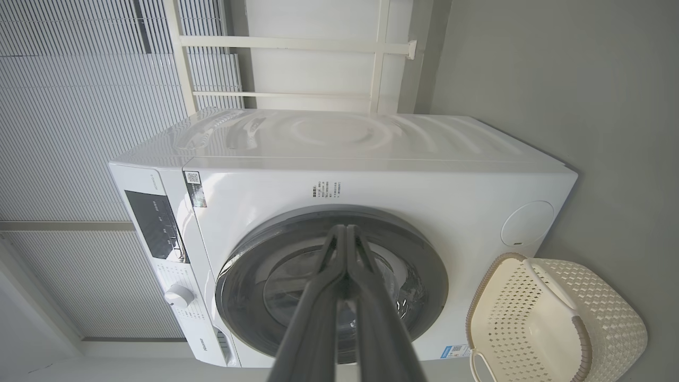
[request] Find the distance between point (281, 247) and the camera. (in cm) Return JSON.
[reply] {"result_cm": 43.3}
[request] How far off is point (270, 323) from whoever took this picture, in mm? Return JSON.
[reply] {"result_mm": 567}
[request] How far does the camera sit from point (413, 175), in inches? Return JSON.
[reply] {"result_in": 16.0}
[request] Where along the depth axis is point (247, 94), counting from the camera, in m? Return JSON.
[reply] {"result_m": 1.103}
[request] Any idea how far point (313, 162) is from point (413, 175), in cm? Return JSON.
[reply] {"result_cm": 16.1}
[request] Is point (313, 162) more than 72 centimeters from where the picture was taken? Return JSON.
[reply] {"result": false}
